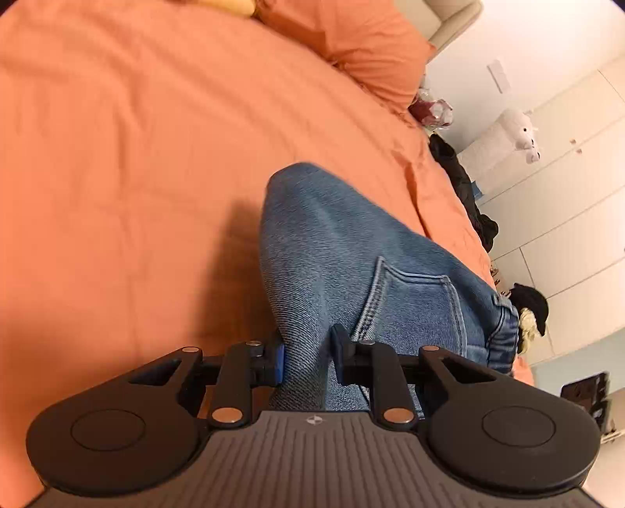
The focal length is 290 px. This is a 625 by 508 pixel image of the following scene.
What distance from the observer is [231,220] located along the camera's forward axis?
10.39 inches

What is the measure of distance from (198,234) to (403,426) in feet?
0.73

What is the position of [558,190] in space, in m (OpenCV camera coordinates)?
(1.810, -0.556, 1.592)

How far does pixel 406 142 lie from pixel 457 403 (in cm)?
83.5

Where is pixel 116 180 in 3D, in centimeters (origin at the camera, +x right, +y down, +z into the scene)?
(-16.6, -7.1, 19.7)

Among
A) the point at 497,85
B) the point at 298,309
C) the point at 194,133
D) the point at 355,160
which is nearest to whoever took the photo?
the point at 298,309

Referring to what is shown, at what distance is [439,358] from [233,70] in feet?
1.58

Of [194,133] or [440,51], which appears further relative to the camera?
[440,51]

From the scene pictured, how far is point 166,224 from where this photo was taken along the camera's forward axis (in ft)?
0.71

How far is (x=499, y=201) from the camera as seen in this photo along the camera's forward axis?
6.502 ft

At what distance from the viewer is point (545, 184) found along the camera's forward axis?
5.489 feet

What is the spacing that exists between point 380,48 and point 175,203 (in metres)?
0.88

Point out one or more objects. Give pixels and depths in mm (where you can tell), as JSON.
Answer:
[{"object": "back pocket", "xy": [415, 308]}, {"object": "pants", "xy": [343, 251]}, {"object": "orange bedsheet", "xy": [116, 137], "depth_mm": 209}]

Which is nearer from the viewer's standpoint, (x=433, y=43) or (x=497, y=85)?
(x=433, y=43)

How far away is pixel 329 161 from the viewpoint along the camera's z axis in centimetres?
43.2

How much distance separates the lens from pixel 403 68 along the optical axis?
799mm

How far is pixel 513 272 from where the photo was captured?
1.86m

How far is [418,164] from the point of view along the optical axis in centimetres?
72.5
